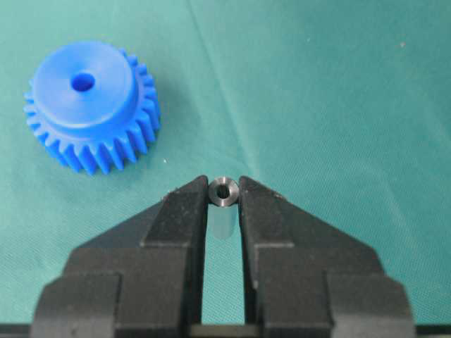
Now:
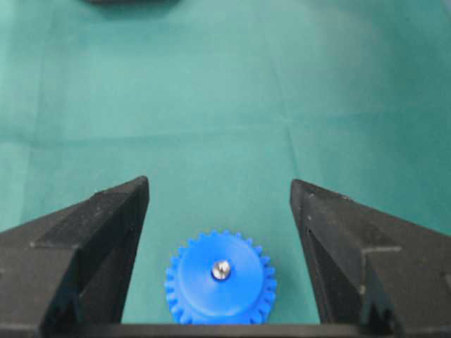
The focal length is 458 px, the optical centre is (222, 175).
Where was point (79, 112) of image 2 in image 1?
out of view
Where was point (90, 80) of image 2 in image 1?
out of view
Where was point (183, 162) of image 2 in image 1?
out of view
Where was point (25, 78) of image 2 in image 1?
out of view
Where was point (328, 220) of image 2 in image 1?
on the gripper
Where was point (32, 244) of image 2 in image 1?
on the gripper
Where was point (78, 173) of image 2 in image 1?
out of view
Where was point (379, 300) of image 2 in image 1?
on the gripper
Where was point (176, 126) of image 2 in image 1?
out of view
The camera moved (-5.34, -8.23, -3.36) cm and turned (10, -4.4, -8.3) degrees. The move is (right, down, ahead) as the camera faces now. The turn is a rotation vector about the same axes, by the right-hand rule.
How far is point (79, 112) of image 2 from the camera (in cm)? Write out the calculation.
In image 1: out of view, so can't triangulate
Depth by eye ≈ 44.3 cm
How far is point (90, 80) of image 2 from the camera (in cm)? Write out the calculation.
In image 1: out of view, so can't triangulate
Depth by eye ≈ 46.5 cm
